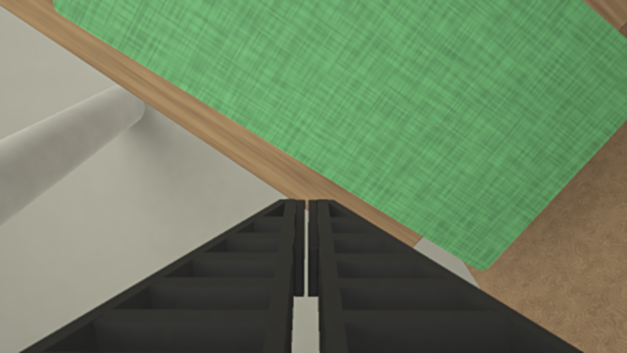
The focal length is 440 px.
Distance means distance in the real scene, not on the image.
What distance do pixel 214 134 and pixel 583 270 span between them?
0.47 metres

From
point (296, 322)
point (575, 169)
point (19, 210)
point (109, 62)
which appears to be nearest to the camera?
point (109, 62)

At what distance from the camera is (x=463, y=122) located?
40.4 cm

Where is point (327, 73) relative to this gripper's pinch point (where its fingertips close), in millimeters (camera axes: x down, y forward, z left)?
(-102, 261, -14)

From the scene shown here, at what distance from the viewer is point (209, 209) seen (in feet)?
3.59

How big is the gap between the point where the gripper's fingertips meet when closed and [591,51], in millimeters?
379

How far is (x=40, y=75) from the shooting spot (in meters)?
0.96

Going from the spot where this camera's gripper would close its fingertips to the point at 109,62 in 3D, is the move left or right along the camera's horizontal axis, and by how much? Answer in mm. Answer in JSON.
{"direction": "left", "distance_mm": 172}

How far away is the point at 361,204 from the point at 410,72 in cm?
13.4

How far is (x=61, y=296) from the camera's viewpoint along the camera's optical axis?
1.17m

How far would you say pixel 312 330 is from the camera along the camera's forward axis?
124.8 cm

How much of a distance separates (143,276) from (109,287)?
0.10 metres

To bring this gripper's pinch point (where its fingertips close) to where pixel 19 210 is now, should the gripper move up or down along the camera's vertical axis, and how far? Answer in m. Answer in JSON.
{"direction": "down", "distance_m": 0.030}

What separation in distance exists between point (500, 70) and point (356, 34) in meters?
0.13

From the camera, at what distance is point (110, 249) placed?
112.6 cm

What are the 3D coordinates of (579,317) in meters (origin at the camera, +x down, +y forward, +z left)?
(0.165, 0.515, -0.311)

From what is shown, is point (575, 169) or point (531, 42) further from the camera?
point (575, 169)

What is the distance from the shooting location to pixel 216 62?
0.38m

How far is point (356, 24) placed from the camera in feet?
1.21

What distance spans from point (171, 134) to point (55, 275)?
51.1 cm

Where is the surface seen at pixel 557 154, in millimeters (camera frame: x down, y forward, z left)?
(-21, 420, -233)

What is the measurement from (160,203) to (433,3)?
88.8 cm

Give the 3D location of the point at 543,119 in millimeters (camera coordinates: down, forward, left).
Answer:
(-53, 406, -212)

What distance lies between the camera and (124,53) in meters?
0.37

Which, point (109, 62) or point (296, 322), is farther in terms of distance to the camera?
point (296, 322)

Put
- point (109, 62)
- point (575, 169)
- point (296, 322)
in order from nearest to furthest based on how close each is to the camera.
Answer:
point (109, 62) < point (575, 169) < point (296, 322)

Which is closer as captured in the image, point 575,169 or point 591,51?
point 591,51
